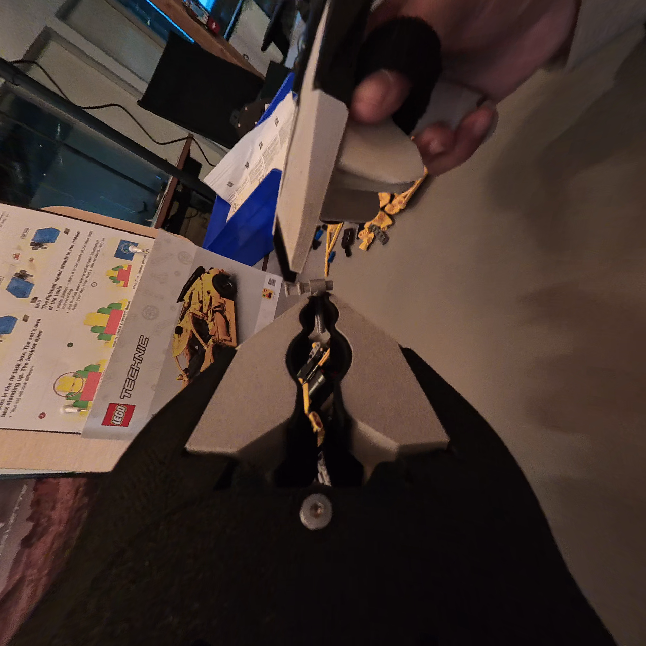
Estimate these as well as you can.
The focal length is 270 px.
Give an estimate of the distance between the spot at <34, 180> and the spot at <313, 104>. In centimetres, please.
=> 491.4
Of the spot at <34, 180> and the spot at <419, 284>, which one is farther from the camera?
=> spot at <34, 180>
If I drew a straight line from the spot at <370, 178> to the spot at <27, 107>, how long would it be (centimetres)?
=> 527.3
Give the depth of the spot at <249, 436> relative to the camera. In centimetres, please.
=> 6.7
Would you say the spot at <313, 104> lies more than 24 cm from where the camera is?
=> nope
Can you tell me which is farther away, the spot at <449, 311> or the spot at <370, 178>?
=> spot at <449, 311>
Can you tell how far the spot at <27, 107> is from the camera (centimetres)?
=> 318.8
